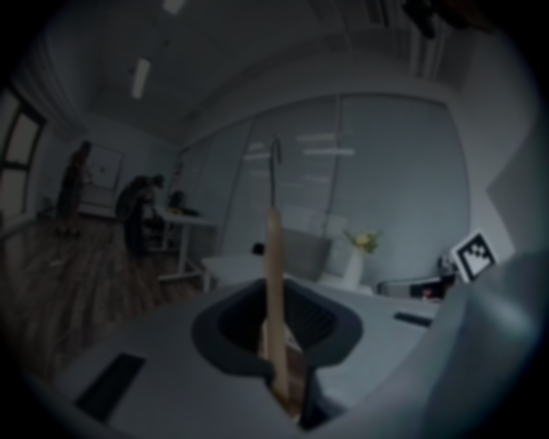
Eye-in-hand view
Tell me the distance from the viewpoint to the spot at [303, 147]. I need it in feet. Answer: The spot at [303, 147] sits about 3.6 ft away.
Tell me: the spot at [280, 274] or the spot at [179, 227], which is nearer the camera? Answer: Going with the spot at [280, 274].
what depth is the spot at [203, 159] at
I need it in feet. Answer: That's 7.1 ft.
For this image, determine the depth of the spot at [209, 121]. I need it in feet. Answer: Depth: 8.0 ft.
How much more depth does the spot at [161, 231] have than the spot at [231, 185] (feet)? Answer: Something like 1.6 ft.
